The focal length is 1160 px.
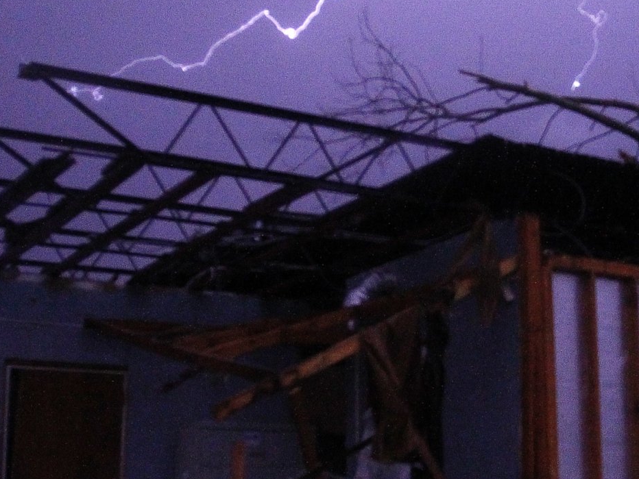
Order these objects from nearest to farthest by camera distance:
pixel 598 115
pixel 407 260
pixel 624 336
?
1. pixel 624 336
2. pixel 407 260
3. pixel 598 115

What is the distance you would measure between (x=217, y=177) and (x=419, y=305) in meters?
2.41

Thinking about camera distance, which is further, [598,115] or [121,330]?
[598,115]

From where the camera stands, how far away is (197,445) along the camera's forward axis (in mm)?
14122

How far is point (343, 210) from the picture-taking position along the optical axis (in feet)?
37.0

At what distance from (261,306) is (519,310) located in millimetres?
5346

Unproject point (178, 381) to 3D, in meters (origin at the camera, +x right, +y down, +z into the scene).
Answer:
(-1.55, 1.61, 13.58)

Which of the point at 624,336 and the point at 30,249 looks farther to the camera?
the point at 30,249

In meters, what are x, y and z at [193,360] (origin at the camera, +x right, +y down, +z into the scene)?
(-1.22, 1.22, 11.98)

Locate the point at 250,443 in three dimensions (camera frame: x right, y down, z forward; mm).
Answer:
(-796, 2450, 14198)

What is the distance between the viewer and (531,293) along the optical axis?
9903 mm

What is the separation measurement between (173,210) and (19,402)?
362 cm

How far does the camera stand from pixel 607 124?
19.2m

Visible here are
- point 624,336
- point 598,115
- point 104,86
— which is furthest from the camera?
point 598,115

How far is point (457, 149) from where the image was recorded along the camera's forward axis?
9.86 meters

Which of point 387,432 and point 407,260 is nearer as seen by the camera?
point 387,432

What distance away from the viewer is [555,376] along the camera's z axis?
993 centimetres

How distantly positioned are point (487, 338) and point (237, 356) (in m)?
3.69

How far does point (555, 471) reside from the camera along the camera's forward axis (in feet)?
31.9

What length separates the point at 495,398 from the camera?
407 inches

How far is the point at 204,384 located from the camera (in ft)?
47.2

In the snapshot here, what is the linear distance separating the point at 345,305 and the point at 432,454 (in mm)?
2646

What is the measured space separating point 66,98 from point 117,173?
112 centimetres
